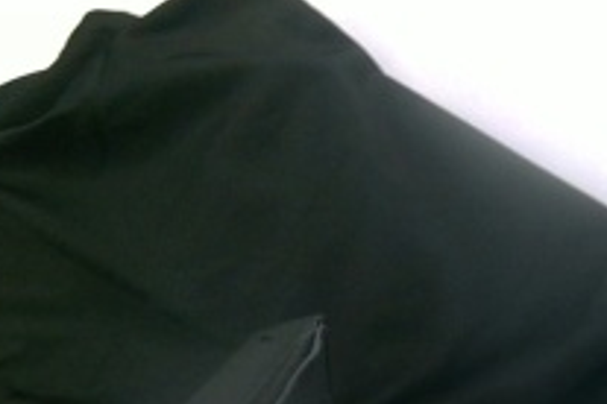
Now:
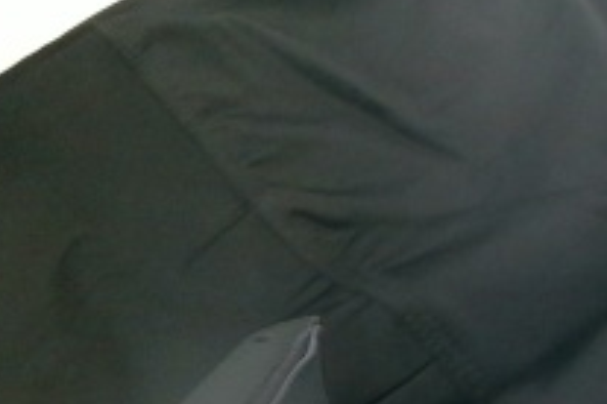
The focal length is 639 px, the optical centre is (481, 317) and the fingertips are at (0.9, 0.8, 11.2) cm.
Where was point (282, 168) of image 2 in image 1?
[25, 370]
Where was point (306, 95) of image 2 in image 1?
[58, 277]
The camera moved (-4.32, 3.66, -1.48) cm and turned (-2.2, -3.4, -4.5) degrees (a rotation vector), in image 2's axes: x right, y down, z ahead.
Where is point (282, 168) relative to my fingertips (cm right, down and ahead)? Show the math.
Match in image 1: (25, 370)
Lens distortion: small
Corrected for the turn = (25, 370) rotated by (2.2, 3.4, 4.5) degrees = (79, 311)
Parallax in x = 79 - 282 = -203 px
Pixels from centre = 79 - 481 = -402 px
Depth = (focal length * move right - pixels from centre * move ahead) / parallax = (639 * (-4.32) - (-402) * (-1.48)) / (-203) = (-2760.48 - 594.96) / (-203) = -3355.44 / (-203) = 16.5 cm
Right of the camera = (x - centre x) * depth / focal length = (282 - 481) * 16.5 / 639 = -5.1 cm
Down from the camera = (y - centre y) * depth / focal length = (168 - 317) * 16.5 / 639 = -3.8 cm
From the fingertips = (right, down, depth) - fingertips = (-5.1, -3.8, 16.5) - (0.9, 0.8, 11.2) = (-6.0, -4.6, 5.3) cm
Between the fingers? no
